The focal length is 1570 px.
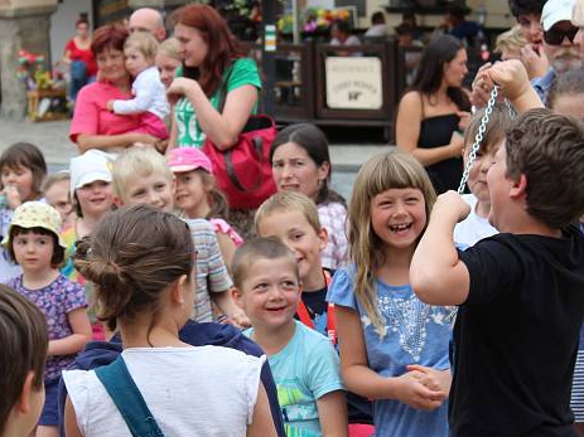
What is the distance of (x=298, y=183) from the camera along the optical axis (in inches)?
257

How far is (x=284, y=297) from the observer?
187 inches

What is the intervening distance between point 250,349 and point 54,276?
290 cm

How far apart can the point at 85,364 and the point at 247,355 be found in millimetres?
365

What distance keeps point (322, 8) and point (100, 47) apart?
1626cm

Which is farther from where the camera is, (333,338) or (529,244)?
(333,338)

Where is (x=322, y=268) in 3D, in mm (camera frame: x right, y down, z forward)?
(114, 190, 5915)

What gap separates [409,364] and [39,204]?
2342 mm

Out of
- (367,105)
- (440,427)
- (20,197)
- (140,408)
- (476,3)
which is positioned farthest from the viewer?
(476,3)

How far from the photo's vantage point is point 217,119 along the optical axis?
281 inches

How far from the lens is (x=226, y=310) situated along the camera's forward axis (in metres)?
5.83

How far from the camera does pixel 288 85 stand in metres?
19.7

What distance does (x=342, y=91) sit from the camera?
19.4m

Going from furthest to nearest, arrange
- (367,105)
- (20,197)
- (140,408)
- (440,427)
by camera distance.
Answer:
(367,105) > (20,197) > (440,427) > (140,408)

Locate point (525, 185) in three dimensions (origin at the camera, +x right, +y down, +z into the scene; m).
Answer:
(0.54, -0.08, 3.65)

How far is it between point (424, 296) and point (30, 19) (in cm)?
2354

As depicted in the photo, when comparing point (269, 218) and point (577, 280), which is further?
point (269, 218)

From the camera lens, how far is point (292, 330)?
15.8ft

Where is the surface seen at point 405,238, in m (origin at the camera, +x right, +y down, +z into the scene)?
(0.33, 0.06, 4.61)

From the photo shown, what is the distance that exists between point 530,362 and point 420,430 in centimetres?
91

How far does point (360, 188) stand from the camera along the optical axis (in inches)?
184

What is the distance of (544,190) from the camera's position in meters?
3.64

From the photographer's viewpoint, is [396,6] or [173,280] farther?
[396,6]
